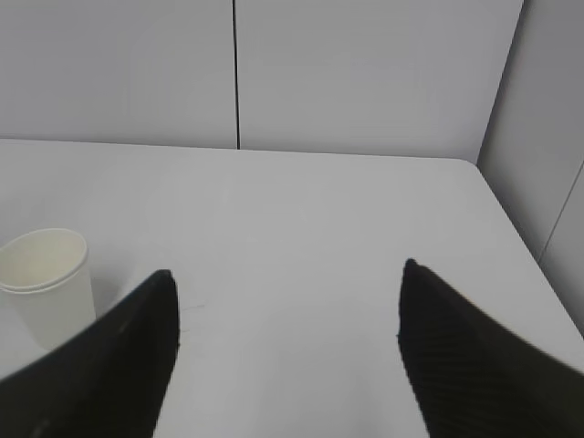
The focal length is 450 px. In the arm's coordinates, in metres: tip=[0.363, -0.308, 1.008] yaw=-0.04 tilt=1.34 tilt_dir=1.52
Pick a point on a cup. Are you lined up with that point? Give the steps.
Cup: at (47, 286)
Spot straight below the gripper: below the picture
Offset right in the picture ~ -0.170 m
Offset up in the picture ~ 0.159 m
Picture right, in the arm's axes = (cos(yaw), sin(yaw)) = (cos(-0.04), sin(-0.04)) = (0.999, -0.040)
Picture up, in the arm's axes = (-sin(yaw), cos(yaw)) = (0.040, 0.999)
Move = offset right * picture right + offset up * picture up = -0.170 * (0.999, -0.040) + 0.159 * (0.040, 0.999) = (-0.163, 0.166) m
Target = tip + move = (0.363, -0.308) + (-0.163, 0.166) = (0.200, -0.142) m
Distance to move = sqrt((-0.163)**2 + 0.166**2) = 0.233 m
Lined up (within 0.02 m)? 0.233 >= 0.02, so no
